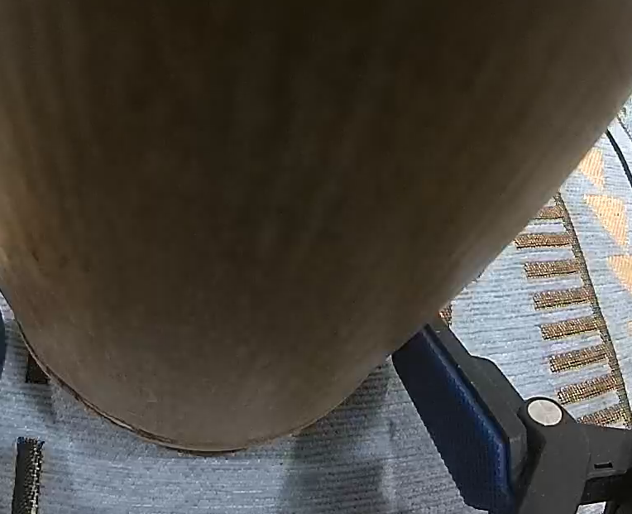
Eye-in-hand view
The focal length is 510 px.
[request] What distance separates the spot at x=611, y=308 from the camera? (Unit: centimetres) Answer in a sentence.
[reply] I'd estimate 16 centimeters.
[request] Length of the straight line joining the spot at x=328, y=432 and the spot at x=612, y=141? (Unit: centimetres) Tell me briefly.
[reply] Roughly 19 centimeters in a straight line.
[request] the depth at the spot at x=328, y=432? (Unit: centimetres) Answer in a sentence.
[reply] I'd say 12 centimeters.
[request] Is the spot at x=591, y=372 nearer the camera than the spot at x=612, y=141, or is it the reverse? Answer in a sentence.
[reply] That would be the spot at x=591, y=372.
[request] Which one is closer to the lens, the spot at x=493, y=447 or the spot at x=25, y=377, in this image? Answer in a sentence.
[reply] The spot at x=493, y=447 is closer.
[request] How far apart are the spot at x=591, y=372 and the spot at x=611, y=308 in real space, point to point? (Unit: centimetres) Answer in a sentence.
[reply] My estimate is 3 centimeters.
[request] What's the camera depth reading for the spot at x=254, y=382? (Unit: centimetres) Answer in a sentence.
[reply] The spot at x=254, y=382 sits about 8 centimeters away.
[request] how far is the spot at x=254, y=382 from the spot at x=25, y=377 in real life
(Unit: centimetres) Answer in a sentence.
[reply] That's roughly 6 centimeters.
